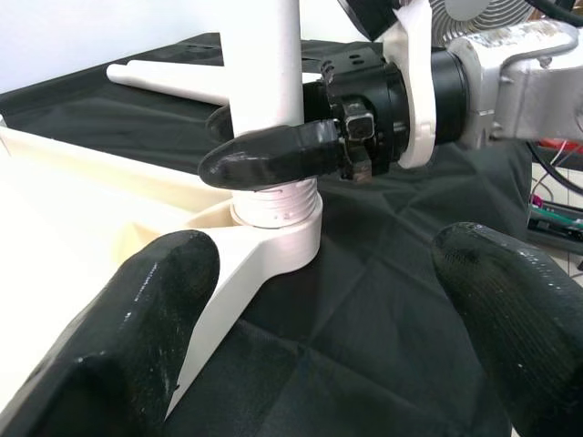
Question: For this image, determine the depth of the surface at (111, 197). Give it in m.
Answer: 0.267 m

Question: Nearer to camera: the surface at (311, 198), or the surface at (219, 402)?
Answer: the surface at (219, 402)

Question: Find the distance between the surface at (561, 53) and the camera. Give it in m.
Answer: 0.163 m

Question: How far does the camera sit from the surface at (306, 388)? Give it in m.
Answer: 0.171 m

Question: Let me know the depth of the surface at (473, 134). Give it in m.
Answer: 0.183 m

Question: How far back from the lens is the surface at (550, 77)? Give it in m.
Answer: 0.164 m

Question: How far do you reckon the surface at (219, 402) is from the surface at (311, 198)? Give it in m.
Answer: 0.114 m

